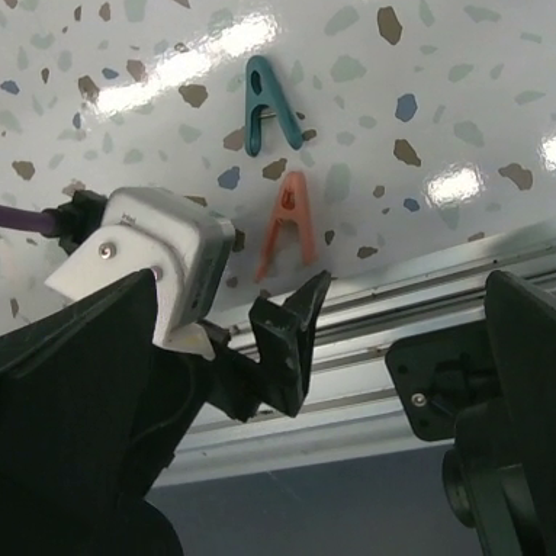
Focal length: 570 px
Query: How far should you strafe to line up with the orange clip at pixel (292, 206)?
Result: 1.9 cm to the left
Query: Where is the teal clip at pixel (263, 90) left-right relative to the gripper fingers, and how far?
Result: 3.4 cm to the left
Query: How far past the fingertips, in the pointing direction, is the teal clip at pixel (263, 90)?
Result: 18.4 cm
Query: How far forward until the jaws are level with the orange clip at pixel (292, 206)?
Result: 14.8 cm
